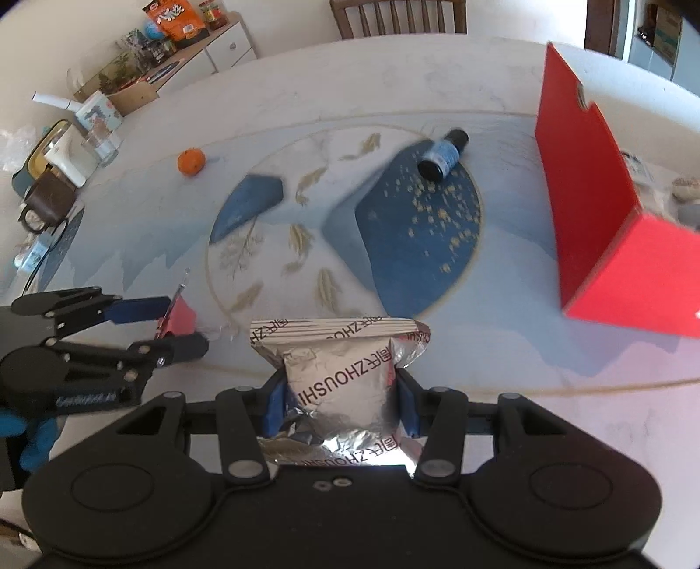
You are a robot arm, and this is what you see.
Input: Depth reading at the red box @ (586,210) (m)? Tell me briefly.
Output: Roughly 0.149 meters from the viewpoint.
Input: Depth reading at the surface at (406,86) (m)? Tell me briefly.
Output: Roughly 0.346 meters from the viewpoint.
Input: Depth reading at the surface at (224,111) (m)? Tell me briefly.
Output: Roughly 0.434 meters from the viewpoint.
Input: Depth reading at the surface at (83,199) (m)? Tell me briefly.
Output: Roughly 0.471 meters from the viewpoint.
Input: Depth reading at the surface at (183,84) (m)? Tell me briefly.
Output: Roughly 0.696 meters from the viewpoint.
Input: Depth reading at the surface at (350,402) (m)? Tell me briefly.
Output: Roughly 0.120 meters from the viewpoint.
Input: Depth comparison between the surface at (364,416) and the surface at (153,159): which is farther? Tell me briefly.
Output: The surface at (153,159) is the farther one.
